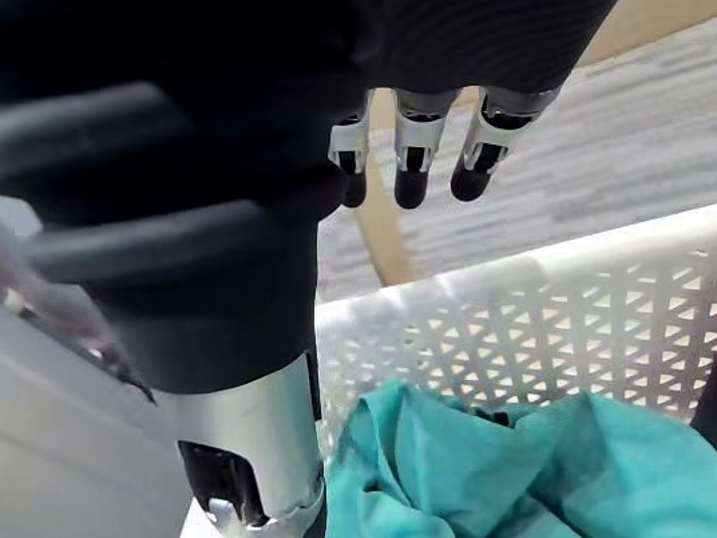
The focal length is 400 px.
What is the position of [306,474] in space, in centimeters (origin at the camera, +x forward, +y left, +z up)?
(7.0, 0.9, -3.7)

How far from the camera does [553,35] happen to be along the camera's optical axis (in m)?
0.07

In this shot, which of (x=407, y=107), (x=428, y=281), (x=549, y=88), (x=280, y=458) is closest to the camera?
(x=280, y=458)

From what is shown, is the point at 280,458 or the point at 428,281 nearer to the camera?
the point at 280,458

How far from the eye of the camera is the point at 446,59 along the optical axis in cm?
6.9

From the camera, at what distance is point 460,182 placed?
17.2 centimetres

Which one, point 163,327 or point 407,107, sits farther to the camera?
point 407,107

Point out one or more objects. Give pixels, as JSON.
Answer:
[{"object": "teal garment", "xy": [506, 491]}]

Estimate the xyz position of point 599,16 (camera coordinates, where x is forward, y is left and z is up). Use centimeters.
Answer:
(6.9, -3.9, 4.1)

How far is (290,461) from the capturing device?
65 millimetres

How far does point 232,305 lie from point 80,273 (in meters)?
0.02

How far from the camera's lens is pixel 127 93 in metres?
0.04

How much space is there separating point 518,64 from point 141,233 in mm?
68

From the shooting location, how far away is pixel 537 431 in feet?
0.68

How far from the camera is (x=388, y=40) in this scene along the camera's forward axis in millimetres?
63

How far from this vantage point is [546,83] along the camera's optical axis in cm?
8.6

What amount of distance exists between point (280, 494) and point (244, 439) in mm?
15

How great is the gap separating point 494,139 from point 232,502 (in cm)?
13.1
